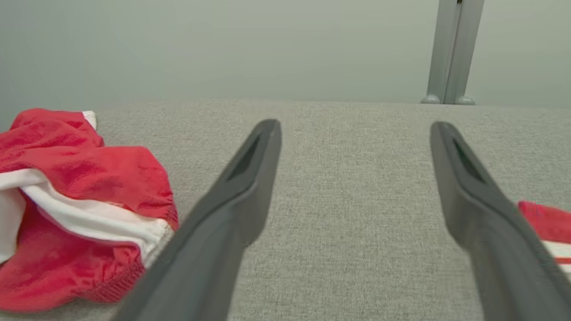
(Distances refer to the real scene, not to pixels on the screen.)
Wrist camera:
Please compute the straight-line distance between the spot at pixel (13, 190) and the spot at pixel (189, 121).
0.211 metres

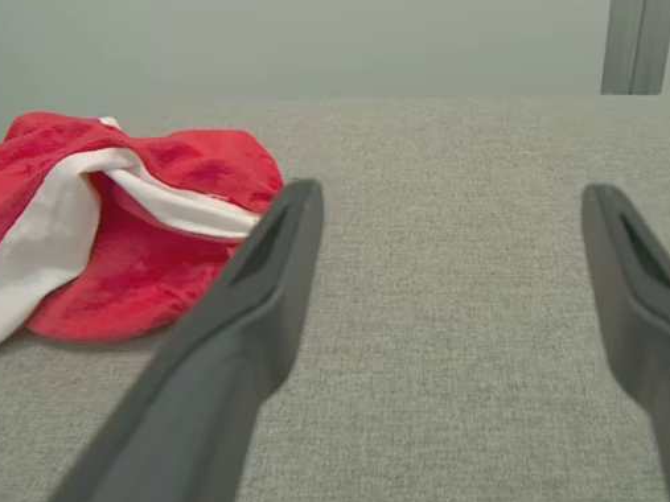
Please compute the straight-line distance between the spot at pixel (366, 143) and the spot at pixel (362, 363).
0.190 metres

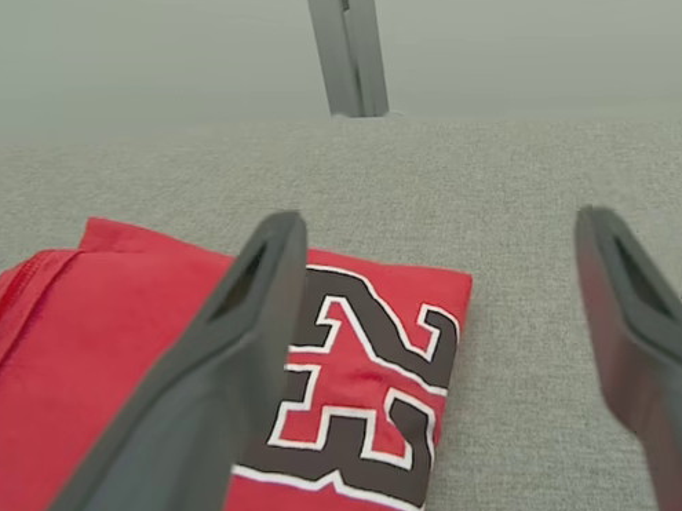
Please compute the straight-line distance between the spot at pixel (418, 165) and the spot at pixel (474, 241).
0.094 metres

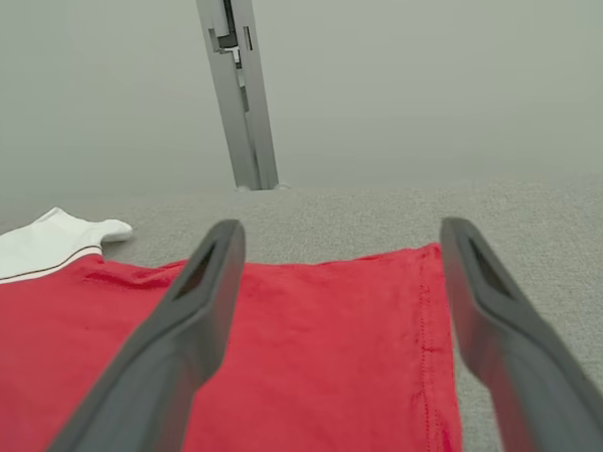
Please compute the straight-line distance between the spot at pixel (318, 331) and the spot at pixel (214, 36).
0.574 metres

